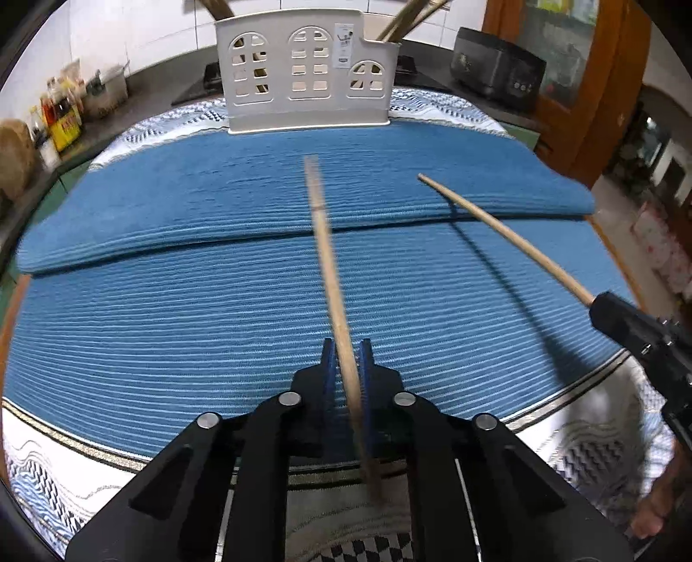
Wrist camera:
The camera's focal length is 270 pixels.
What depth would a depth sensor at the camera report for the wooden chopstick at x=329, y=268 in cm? 15.3 centimetres
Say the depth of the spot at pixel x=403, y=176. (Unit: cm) 21.0 centimetres
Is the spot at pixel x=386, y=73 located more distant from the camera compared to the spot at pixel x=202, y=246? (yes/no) yes
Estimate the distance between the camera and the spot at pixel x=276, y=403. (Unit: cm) 7.5 centimetres
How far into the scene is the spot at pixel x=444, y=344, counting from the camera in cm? 13.5 centimetres
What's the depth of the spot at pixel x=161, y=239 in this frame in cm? 15.3 centimetres
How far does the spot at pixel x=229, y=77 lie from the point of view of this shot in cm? 19.5 centimetres
